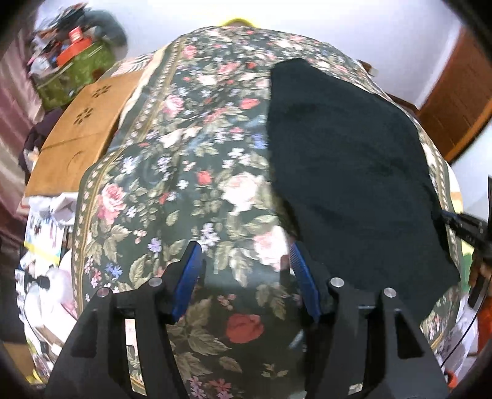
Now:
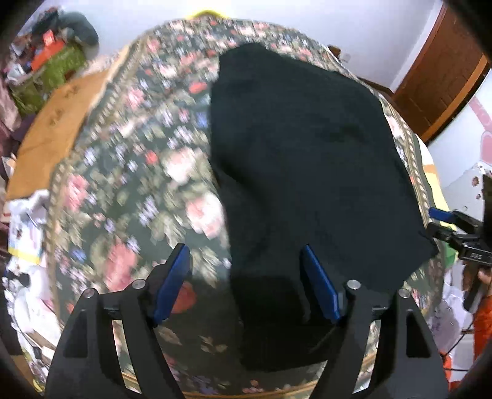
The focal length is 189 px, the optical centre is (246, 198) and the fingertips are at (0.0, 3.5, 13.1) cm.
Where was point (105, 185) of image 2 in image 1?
[146, 199]
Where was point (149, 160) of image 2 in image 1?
[203, 180]
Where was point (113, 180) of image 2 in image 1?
[156, 195]
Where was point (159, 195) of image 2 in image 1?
[218, 222]
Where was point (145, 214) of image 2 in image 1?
[203, 241]
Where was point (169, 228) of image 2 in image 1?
[234, 259]
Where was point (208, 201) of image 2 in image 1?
[276, 233]
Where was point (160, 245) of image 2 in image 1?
[222, 275]
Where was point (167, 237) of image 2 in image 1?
[232, 268]
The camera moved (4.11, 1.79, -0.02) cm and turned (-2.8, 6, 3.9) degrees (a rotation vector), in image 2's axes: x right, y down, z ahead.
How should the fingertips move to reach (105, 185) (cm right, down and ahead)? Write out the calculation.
Same point in image 1: (146, 199)
Lens distortion: too large to triangulate
Estimated depth: about 20.4 cm
Right of the camera: about -19.4 cm
Down from the camera: about -1.7 cm
Offset = (right, down, depth) - fingertips = (-19.4, -1.7, 20.4) - (0.0, 3.5, 13.1) = (-19.4, -5.2, 7.3) cm
Would the fingertips close on that exact spot? no
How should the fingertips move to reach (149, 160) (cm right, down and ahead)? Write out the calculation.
Same point in image 1: (203, 180)
Lens distortion: too large to triangulate
Estimated depth: about 19.4 cm
Right of the camera: about -11.2 cm
Down from the camera: about -4.3 cm
Offset = (right, down, depth) - fingertips = (-11.2, -4.3, 19.4) - (0.0, 3.5, 13.1) = (-11.2, -7.8, 6.3) cm
Would the fingertips close on that exact spot? no
